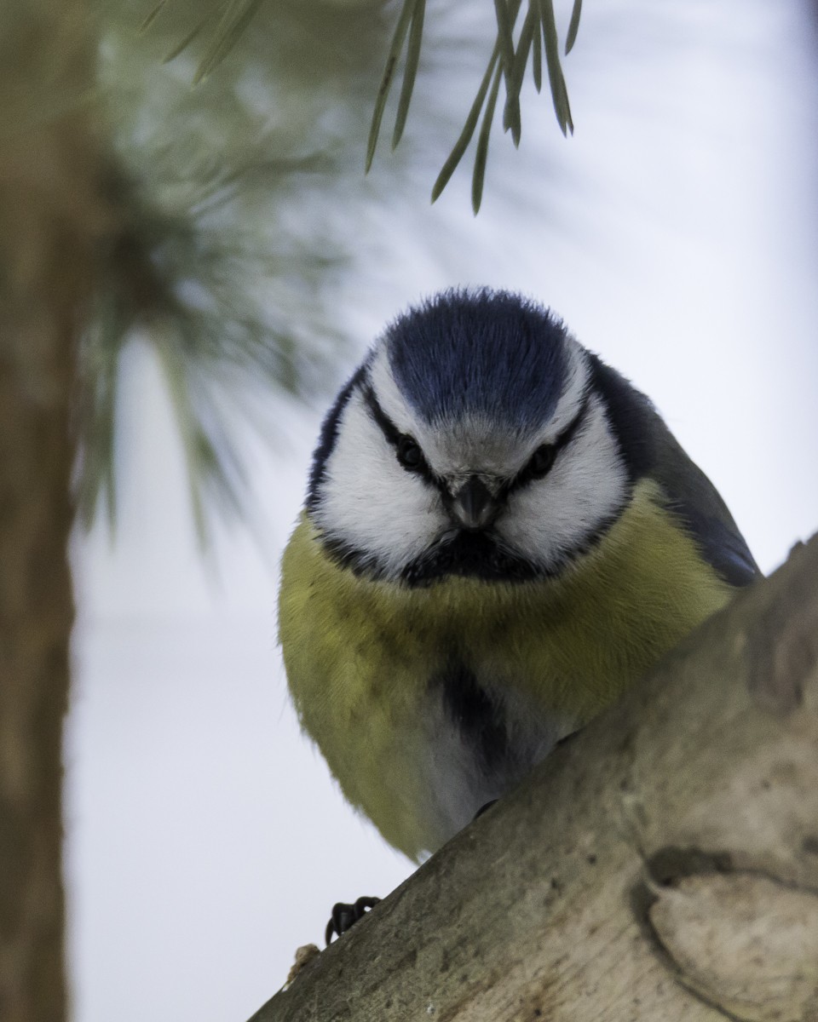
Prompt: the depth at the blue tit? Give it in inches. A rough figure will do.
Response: 8

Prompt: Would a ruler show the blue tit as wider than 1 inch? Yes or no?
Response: yes

